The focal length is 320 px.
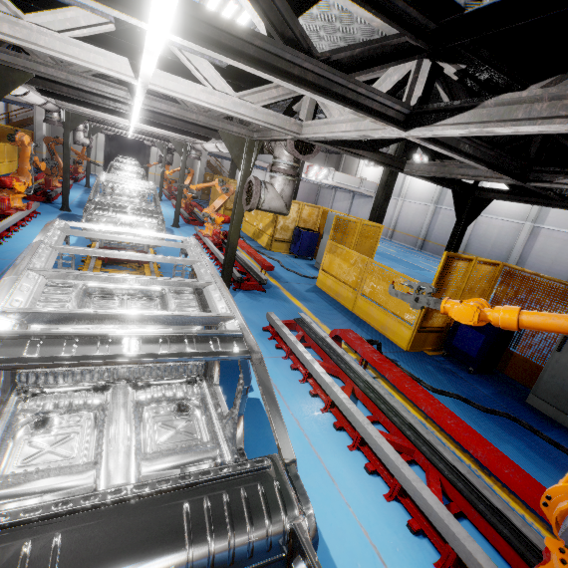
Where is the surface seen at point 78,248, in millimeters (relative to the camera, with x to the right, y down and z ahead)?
(-1753, -301, 2758)

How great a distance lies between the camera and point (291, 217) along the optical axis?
1344cm

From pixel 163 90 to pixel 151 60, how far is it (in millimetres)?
1253

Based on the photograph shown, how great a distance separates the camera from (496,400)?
5689 mm

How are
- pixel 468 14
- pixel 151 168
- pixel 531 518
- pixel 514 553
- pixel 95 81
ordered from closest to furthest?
pixel 468 14 < pixel 514 553 < pixel 531 518 < pixel 95 81 < pixel 151 168

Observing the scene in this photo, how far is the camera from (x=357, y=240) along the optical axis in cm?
1022

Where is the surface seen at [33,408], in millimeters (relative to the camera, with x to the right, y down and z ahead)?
(-2209, 1096, 2851)

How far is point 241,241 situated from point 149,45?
8.84 metres

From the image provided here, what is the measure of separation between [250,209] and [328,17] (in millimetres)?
3013

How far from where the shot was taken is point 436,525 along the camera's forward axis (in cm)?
275

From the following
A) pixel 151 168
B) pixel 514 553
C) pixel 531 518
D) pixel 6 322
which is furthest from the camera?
pixel 151 168

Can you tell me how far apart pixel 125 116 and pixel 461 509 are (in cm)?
1037

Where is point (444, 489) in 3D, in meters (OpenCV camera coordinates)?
(1.73, 2.21, 3.37)

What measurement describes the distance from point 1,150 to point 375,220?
18.3 m

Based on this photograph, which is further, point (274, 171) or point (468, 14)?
point (274, 171)

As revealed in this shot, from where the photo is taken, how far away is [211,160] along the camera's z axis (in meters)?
37.6

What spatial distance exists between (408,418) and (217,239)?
8.84 meters

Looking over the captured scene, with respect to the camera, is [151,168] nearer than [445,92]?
No

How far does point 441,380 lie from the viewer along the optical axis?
5947 mm

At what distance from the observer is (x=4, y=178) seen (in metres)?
8.58

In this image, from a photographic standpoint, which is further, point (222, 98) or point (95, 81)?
point (95, 81)

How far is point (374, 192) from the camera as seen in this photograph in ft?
112

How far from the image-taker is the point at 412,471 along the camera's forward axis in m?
3.13
